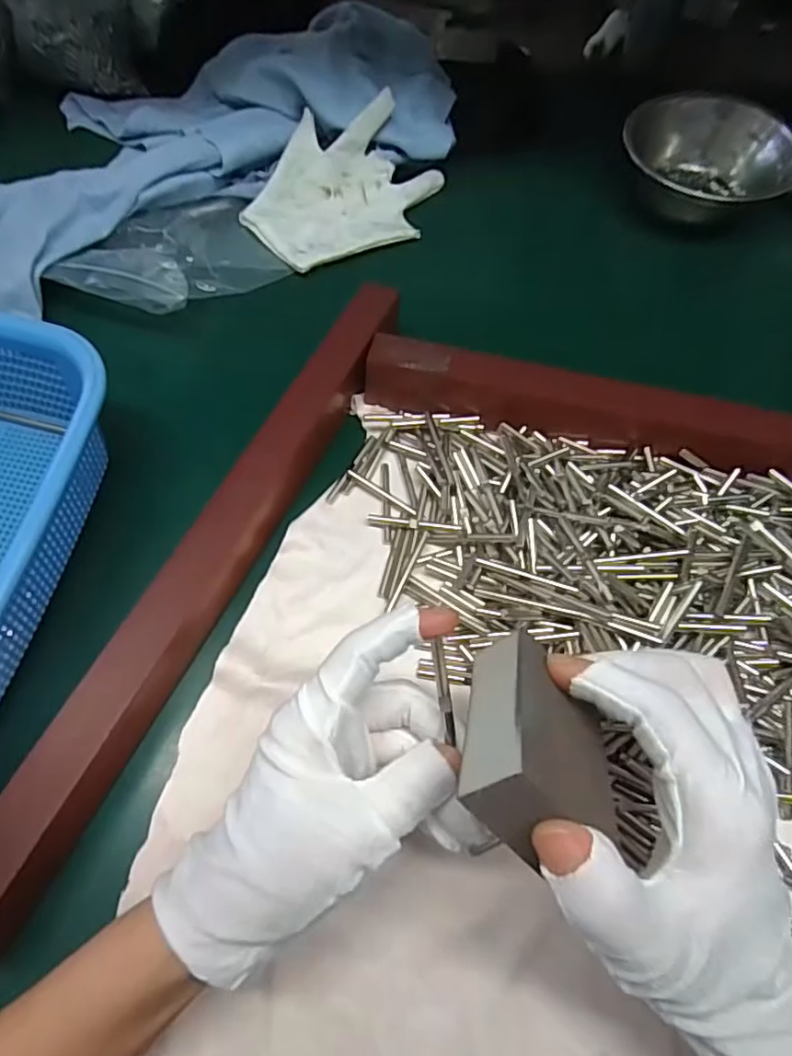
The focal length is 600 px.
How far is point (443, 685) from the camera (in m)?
0.22
